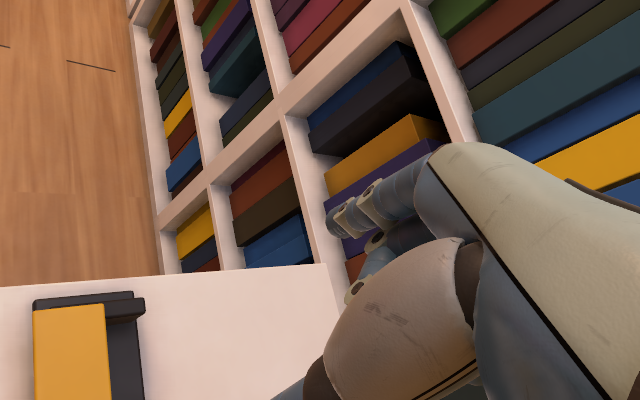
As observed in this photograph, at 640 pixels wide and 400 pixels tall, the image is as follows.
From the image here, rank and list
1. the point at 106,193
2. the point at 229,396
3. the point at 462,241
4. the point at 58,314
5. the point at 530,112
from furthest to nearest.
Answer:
the point at 106,193
the point at 530,112
the point at 229,396
the point at 58,314
the point at 462,241

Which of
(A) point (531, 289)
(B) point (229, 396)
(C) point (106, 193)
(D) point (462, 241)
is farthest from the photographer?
(C) point (106, 193)

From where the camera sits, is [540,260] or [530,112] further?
[530,112]

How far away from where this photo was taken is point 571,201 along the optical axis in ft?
0.233

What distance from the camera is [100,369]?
0.325 m

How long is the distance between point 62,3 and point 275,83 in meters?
0.990

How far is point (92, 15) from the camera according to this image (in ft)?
4.735

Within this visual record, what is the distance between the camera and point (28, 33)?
127.6cm

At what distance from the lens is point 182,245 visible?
1.212 meters

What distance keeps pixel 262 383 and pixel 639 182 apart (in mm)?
444

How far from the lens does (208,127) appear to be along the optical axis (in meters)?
1.106

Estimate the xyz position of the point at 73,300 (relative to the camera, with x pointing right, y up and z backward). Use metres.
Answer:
(-0.210, -0.086, -0.372)

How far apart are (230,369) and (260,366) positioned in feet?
0.118

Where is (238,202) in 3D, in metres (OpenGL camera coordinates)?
(-0.190, -0.006, -1.016)

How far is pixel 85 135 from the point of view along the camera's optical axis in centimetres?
125.9

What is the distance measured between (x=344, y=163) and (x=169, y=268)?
0.688 metres

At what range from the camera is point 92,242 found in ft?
3.777

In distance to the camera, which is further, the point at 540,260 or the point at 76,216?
the point at 76,216

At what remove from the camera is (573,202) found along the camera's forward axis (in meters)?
0.070

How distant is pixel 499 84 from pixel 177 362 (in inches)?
19.72

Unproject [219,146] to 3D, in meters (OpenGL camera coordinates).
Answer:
(-0.254, 0.135, -1.103)

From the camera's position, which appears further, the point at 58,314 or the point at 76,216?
the point at 76,216

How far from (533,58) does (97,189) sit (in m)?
1.124
